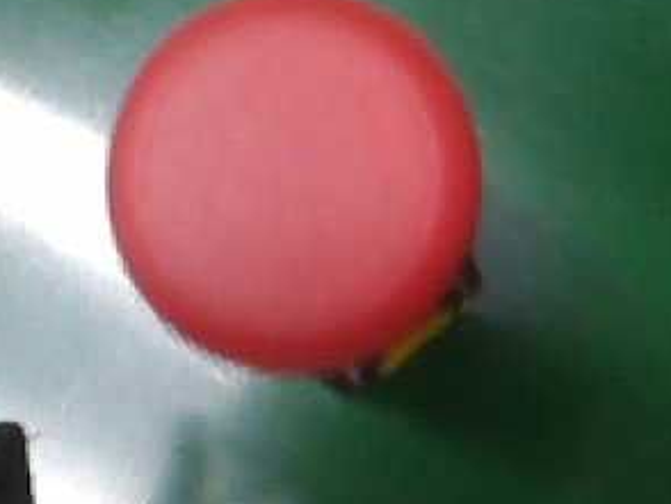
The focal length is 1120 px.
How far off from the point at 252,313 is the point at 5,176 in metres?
0.119

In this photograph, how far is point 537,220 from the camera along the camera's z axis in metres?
0.186

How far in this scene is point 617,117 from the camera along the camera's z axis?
0.187m

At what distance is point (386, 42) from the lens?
0.086 m

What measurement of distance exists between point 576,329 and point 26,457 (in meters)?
0.100

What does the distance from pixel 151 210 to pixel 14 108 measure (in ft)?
0.382

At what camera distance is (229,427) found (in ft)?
0.610

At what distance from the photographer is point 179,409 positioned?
18.7cm

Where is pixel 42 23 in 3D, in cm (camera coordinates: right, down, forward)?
(-5.0, -3.9, 19.4)

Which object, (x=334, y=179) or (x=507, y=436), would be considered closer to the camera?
(x=334, y=179)

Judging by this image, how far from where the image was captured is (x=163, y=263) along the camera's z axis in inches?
3.35

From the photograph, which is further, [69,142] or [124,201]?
[69,142]

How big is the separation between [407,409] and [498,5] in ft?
0.230

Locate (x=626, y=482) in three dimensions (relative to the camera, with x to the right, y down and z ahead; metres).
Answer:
(0.047, 0.037, 0.182)

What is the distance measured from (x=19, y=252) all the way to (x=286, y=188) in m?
0.116

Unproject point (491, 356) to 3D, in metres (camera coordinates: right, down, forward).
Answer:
(0.026, 0.017, 0.185)

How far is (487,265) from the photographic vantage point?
0.187 meters

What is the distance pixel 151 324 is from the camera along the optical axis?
0.617 feet

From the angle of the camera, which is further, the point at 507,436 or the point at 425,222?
the point at 507,436

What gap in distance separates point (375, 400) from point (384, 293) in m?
0.104

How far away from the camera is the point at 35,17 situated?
194mm
